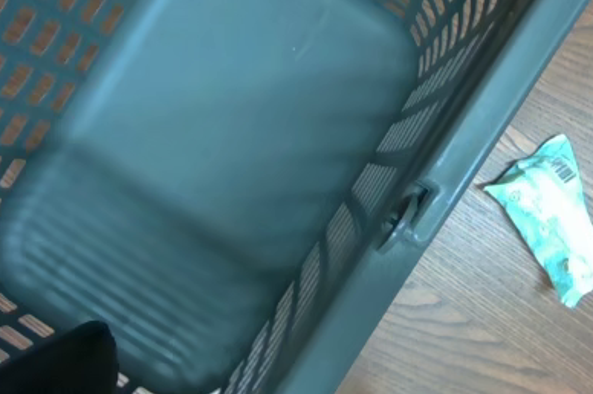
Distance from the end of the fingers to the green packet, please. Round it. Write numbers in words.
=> Thirty-seven centimetres.
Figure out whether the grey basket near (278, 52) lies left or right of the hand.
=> Left.
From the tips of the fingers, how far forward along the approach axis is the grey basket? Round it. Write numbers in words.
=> Thirty-five centimetres.
